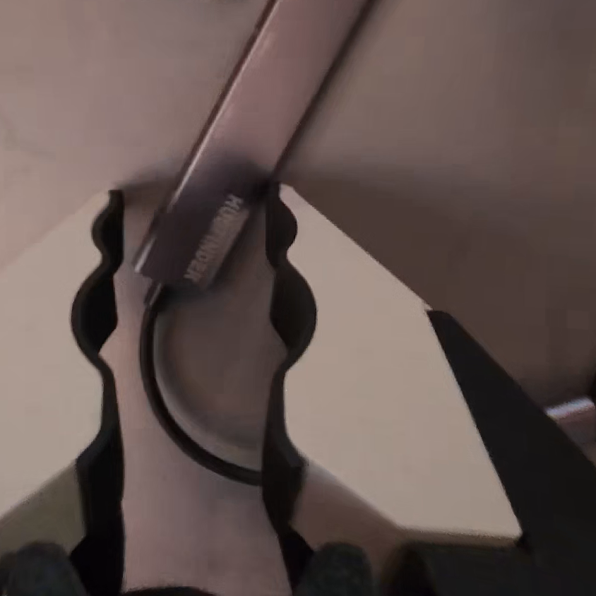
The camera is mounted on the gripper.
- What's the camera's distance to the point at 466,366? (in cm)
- 8.9 centimeters
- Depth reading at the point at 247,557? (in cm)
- 18.4 centimeters
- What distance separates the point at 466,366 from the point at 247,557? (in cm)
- 12.5 centimeters
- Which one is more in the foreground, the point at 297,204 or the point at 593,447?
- The point at 297,204
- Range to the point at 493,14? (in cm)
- 14.7 centimeters
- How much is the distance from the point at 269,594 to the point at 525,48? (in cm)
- 17.4 centimeters
